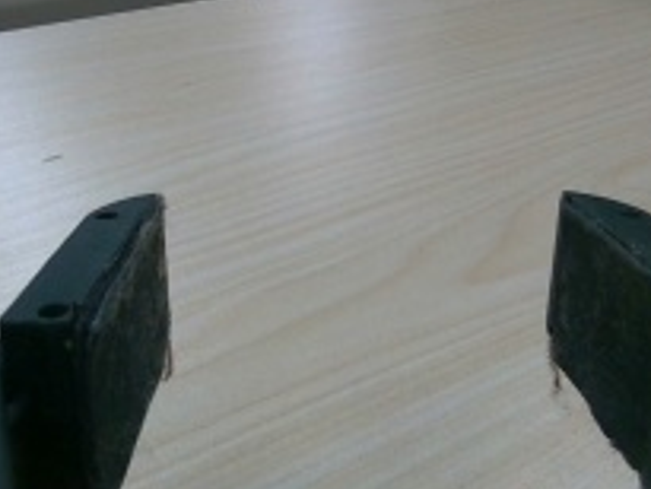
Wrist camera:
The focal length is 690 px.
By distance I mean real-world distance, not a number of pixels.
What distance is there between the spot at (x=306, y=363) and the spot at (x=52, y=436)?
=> Close to 12 centimetres.
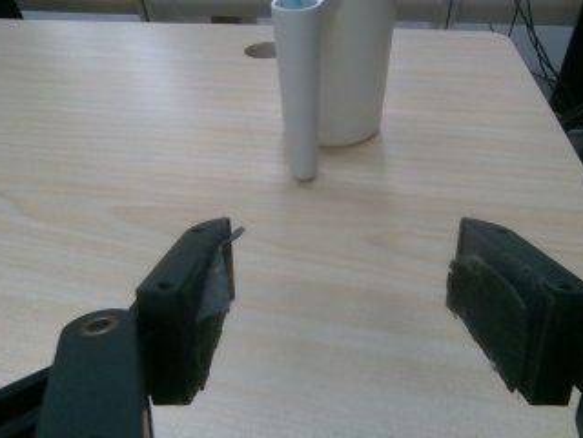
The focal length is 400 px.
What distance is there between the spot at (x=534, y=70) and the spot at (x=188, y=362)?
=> Close to 210 centimetres.
